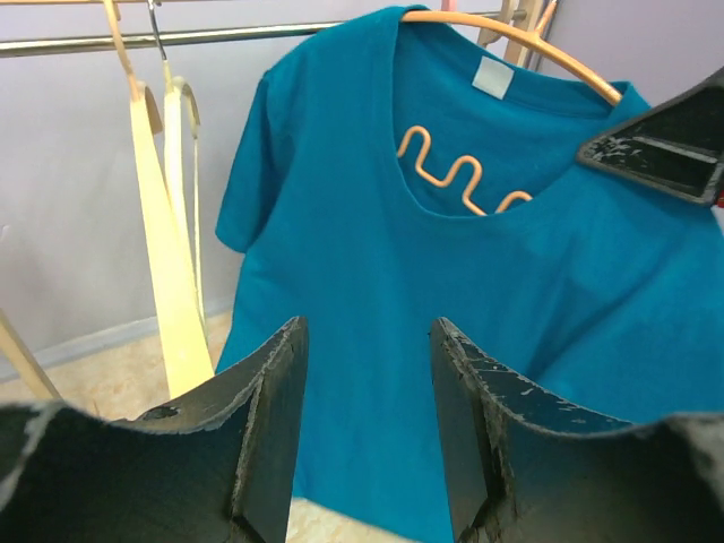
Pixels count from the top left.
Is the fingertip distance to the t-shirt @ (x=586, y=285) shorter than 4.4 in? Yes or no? no
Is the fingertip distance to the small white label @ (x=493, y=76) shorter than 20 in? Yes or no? yes
